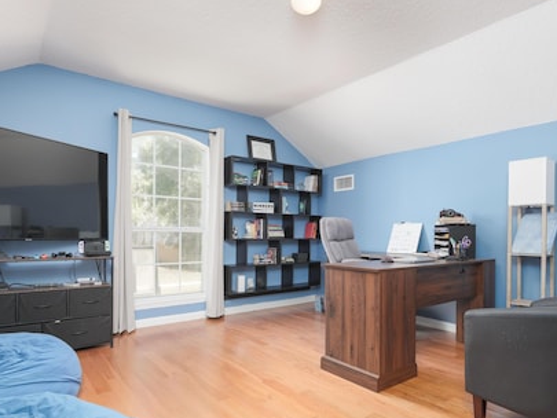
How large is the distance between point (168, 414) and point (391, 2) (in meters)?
3.08

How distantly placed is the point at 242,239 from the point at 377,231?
1.87 meters

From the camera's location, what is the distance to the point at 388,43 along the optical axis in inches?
123

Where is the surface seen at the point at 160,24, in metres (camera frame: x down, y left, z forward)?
(-1.44, 0.93, 2.90)

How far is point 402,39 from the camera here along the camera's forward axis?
10.0 feet

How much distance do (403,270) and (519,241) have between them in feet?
4.99

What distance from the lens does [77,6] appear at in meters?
2.67

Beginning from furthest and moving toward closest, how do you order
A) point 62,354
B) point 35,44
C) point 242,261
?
point 242,261 > point 35,44 > point 62,354

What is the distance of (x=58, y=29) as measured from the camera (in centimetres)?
299

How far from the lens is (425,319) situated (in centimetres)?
408

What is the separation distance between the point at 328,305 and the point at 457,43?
2.50 m

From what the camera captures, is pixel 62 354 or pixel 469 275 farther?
pixel 469 275

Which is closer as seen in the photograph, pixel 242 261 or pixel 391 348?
pixel 391 348

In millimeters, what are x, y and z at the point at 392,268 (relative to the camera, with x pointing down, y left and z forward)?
(434, -813, 2424)

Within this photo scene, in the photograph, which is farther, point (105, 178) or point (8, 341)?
point (105, 178)

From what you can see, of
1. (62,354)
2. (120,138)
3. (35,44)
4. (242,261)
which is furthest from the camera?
(242,261)

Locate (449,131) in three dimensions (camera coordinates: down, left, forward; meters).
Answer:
(-0.85, -1.93, 3.96)

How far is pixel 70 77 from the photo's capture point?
12.3 ft

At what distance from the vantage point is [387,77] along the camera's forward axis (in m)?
3.73

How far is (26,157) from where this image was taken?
10.0ft

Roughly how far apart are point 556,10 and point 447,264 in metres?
1.99

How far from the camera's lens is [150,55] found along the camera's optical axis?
134 inches

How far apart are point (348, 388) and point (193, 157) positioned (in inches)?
133
